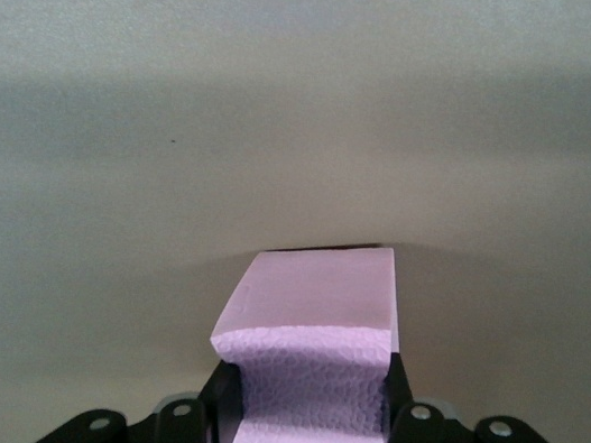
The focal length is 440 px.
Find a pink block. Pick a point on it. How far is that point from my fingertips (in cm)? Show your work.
Where the fingertips would meet: pixel (312, 386), depth ≈ 16.4 cm
Pink block: pixel (307, 321), depth ≈ 13.6 cm
Forward = object depth - fingertip depth = 13.6 - 16.4 = -2.8 cm
Right of the fingertips ≈ 0.0 cm
Down from the fingertips ≈ -3.1 cm
Total distance = √(forward² + right² + down²) = √((-2.8)² + 0.0² + (-3.1)²) = 4.2 cm
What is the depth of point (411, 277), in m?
0.200
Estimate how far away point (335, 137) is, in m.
0.176
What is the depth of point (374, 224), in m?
0.190
